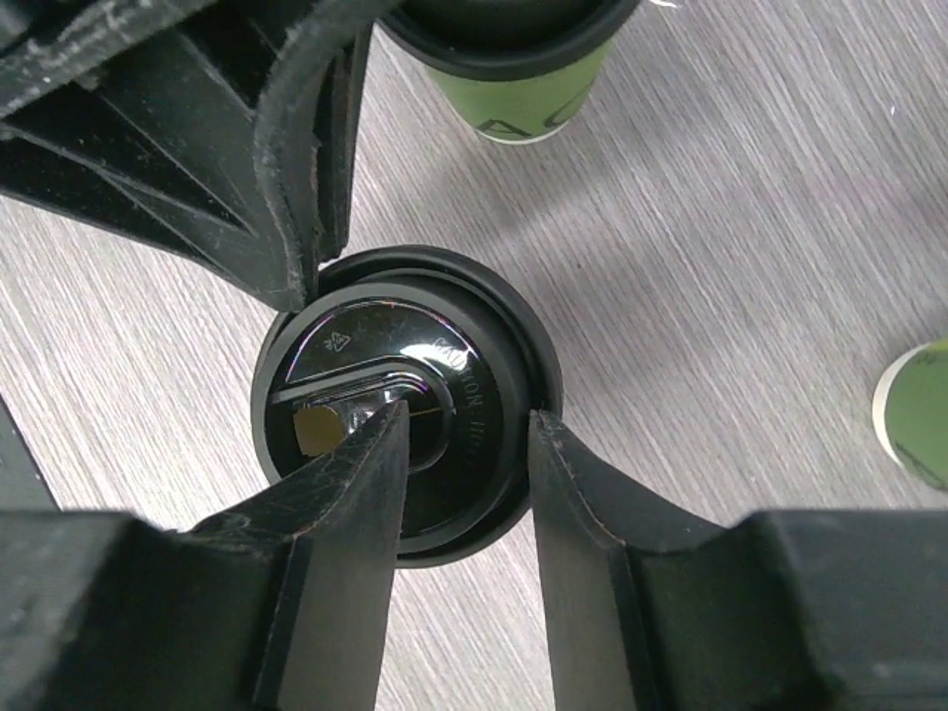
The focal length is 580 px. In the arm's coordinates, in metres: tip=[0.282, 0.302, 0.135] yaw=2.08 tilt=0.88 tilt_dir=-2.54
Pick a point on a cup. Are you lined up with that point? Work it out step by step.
Cup: pixel (910, 403)
Going straight down, the gripper lands at: (465, 425)
Error right in the picture ≈ 0.160 m
Error up in the picture ≈ 0.001 m
Picture right, in the arm's axes = (cos(yaw), sin(yaw)) = (cos(2.08), sin(2.08)) = (-0.487, 0.873)
Picture up, in the arm's axes = (-sin(yaw), cos(yaw)) = (-0.873, -0.487)
Move = error right * picture right + error up * picture up = 0.160 * (-0.487, 0.873) + 0.001 * (-0.873, -0.487) = (-0.079, 0.139) m
Goal = tip + move = (0.282, 0.302) + (-0.079, 0.139) = (0.203, 0.441) m
Length of the move = sqrt((-0.079)^2 + 0.139^2) = 0.160 m
Lined up (within 0.02 m)? 0.160 >= 0.02, so no
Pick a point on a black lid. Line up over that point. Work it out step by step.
Black lid: pixel (465, 22)
Going straight down, the gripper lands at: (465, 425)
Error right in the picture ≈ -0.001 m
Error up in the picture ≈ 0.103 m
Picture right, in the arm's axes = (cos(yaw), sin(yaw)) = (cos(2.08), sin(2.08)) = (-0.487, 0.873)
Picture up, in the arm's axes = (-sin(yaw), cos(yaw)) = (-0.873, -0.487)
Move = error right * picture right + error up * picture up = -0.001 * (-0.487, 0.873) + 0.103 * (-0.873, -0.487) = (-0.089, -0.051) m
Goal = tip + move = (0.282, 0.302) + (-0.089, -0.051) = (0.193, 0.251) m
Length of the move = sqrt((-0.089)^2 + (-0.051)^2) = 0.103 m
Already lined up (within 0.02 m)? 0.103 >= 0.02, so no
